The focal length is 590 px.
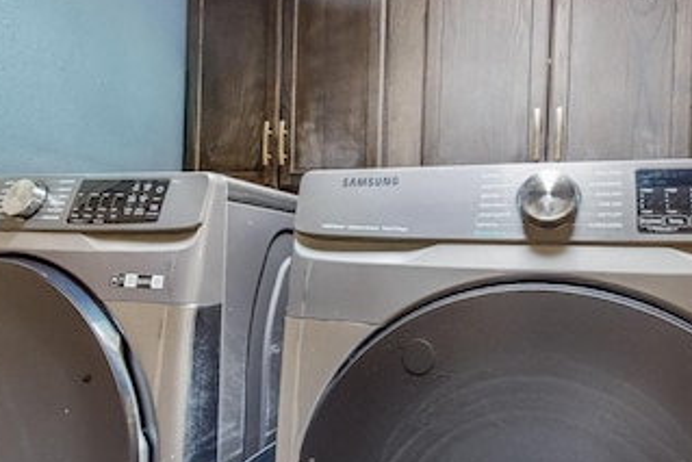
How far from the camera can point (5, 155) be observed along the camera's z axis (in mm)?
1376

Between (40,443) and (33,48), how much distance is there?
1063mm

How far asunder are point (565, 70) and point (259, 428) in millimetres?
1425

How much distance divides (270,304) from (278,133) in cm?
114

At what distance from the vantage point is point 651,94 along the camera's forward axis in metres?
1.82

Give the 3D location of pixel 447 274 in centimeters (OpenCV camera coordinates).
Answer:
(12, 6, 74)

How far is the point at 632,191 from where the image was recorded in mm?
728

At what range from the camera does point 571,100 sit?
1.86m

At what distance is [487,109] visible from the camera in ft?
6.31

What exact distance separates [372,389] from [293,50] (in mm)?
1603

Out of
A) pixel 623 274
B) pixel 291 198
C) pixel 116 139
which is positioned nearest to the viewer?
pixel 623 274

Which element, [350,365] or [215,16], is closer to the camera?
[350,365]

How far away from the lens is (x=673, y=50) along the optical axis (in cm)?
182

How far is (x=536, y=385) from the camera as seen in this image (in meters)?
0.68

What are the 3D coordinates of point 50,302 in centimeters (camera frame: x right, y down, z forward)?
(-46, 11, 85)

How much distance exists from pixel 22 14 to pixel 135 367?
1103mm

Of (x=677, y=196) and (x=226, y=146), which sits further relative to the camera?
(x=226, y=146)

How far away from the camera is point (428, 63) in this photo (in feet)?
6.48

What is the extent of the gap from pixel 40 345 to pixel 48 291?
92 mm

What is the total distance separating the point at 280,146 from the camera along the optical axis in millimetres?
2069

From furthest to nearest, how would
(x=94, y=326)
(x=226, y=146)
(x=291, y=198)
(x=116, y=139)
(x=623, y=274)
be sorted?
1. (x=226, y=146)
2. (x=116, y=139)
3. (x=291, y=198)
4. (x=94, y=326)
5. (x=623, y=274)

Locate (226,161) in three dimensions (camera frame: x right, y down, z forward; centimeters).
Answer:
(-44, -25, 212)

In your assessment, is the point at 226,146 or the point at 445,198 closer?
the point at 445,198
